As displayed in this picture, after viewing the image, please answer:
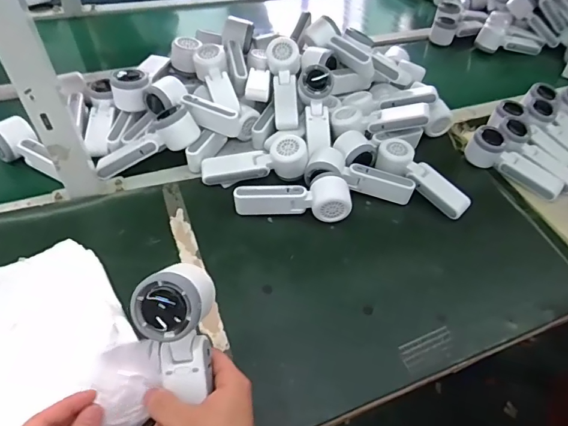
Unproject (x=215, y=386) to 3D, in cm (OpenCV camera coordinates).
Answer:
(-5.9, 15.2, 37.1)

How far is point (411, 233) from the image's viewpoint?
2.030 ft

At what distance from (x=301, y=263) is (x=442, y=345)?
0.206 m

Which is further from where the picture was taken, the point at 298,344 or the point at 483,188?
the point at 483,188

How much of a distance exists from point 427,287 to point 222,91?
0.459 metres

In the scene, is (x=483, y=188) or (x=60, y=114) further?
(x=483, y=188)

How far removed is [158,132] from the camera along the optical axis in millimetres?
665

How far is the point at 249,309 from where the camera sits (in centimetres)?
51.9

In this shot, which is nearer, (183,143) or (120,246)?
(120,246)

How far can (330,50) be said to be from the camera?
0.738 m

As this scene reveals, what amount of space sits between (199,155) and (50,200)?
22.1cm

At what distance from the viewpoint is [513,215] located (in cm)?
64.4

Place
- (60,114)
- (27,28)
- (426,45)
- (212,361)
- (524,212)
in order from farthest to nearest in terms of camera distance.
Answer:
1. (426,45)
2. (524,212)
3. (60,114)
4. (27,28)
5. (212,361)

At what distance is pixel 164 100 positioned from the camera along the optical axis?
2.233 feet

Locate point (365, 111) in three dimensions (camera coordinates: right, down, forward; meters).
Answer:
(0.142, -0.176, 0.714)

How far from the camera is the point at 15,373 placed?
0.418 metres

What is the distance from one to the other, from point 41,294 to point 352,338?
36.1 cm

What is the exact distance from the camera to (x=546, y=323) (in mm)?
517

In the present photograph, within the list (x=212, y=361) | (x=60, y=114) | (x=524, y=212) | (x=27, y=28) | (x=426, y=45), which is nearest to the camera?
(x=212, y=361)

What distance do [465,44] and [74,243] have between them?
1.001 meters

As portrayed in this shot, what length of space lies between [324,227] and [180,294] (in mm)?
304

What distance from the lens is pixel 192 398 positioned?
0.364m

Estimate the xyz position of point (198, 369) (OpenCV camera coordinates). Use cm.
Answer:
(-7.3, 13.6, 36.8)
